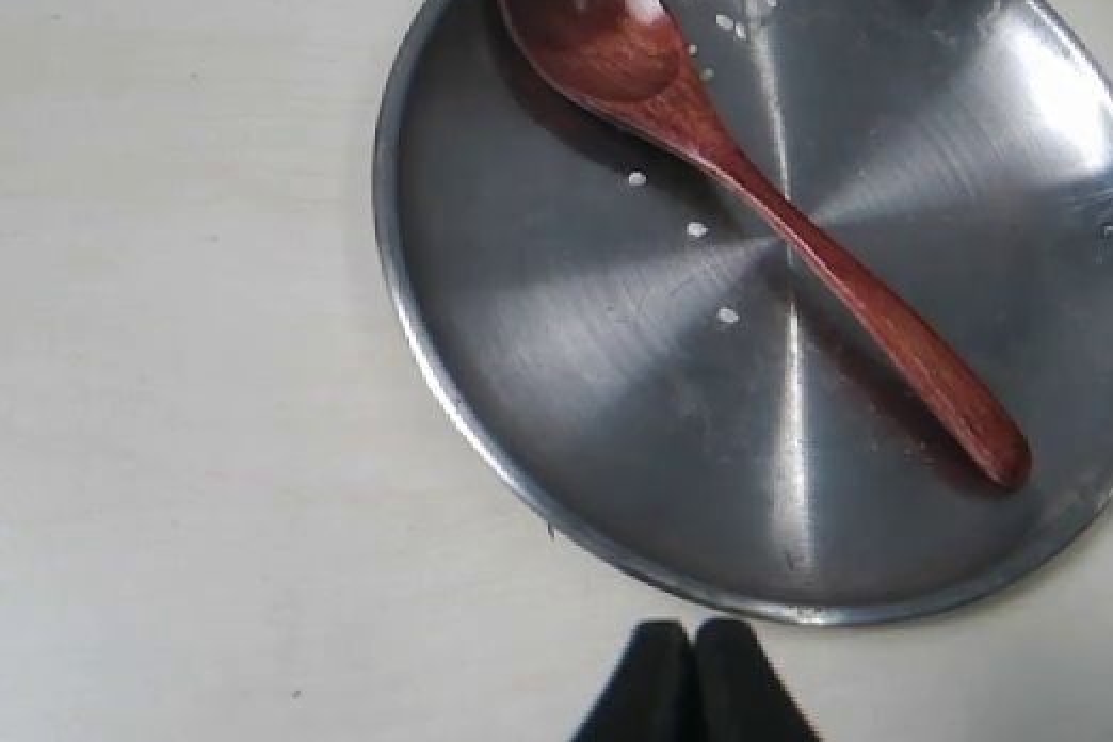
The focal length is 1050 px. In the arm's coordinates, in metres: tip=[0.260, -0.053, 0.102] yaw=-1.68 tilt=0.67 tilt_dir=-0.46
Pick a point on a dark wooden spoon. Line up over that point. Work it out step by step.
Dark wooden spoon: pixel (747, 182)
Going straight down, the gripper lands at: (550, 703)
Offset right in the image ≈ 0.041 m
Offset up in the image ≈ 0.120 m
Image right, in the arm's axes = (cos(yaw), sin(yaw)) = (cos(-1.68), sin(-1.68)) = (-0.109, -0.994)
Image up, in the arm's axes = (-sin(yaw), cos(yaw)) = (0.994, -0.109)
Move = offset right · image right + offset up · image up = 0.041 · (-0.109, -0.994) + 0.120 · (0.994, -0.109) = (0.115, -0.054) m
Target = tip + move = (0.260, -0.053) + (0.115, -0.054) = (0.375, -0.107) m
Distance to move = √(0.115² + (-0.054)²) = 0.127 m
Lined up before moving (within 0.02 m)? 0.127 ≥ 0.02, so no
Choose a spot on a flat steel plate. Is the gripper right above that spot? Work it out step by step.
Flat steel plate: pixel (981, 214)
Going straight down, the gripper lands at: (550, 703)
Offset right in the image ≈ 0.110 m
Offset up in the image ≈ 0.125 m
Image right, in the arm's axes = (cos(yaw), sin(yaw)) = (cos(-1.68), sin(-1.68)) = (-0.109, -0.994)
Image up, in the arm's axes = (-sin(yaw), cos(yaw)) = (0.994, -0.109)
Move = offset right · image right + offset up · image up = 0.110 · (-0.109, -0.994) + 0.125 · (0.994, -0.109) = (0.112, -0.123) m
Target = tip + move = (0.260, -0.053) + (0.112, -0.123) = (0.372, -0.176) m
Distance to move = √(0.112² + (-0.123)²) = 0.166 m
Lined up (within 0.02 m)? 0.166 ≥ 0.02, so no
